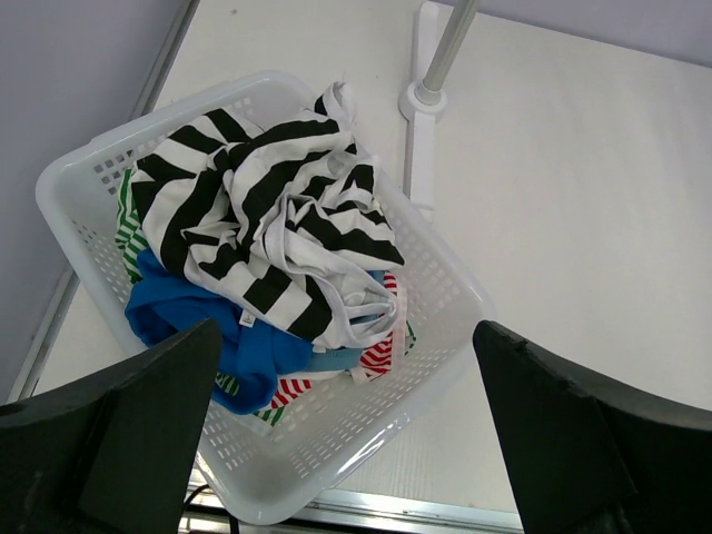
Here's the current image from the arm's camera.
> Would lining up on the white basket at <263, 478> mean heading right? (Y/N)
N
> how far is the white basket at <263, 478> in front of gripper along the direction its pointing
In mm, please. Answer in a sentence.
Along the gripper's pointing direction, the white basket at <263, 478> lies ahead of the fingertips by 8 mm.
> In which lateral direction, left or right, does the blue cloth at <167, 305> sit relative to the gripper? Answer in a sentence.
To center on the blue cloth at <167, 305>, the arm must translate left.
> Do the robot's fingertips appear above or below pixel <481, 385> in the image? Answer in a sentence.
The robot's fingertips appear above pixel <481, 385> in the image.
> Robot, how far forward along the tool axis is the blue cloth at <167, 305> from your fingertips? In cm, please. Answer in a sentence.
Ignoring sideways offset, the blue cloth at <167, 305> is ahead of the fingertips along the tool axis by 10.4 cm.
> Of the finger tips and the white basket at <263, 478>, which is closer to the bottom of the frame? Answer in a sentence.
The white basket at <263, 478> is nearer the bottom of the frame than the finger tips.
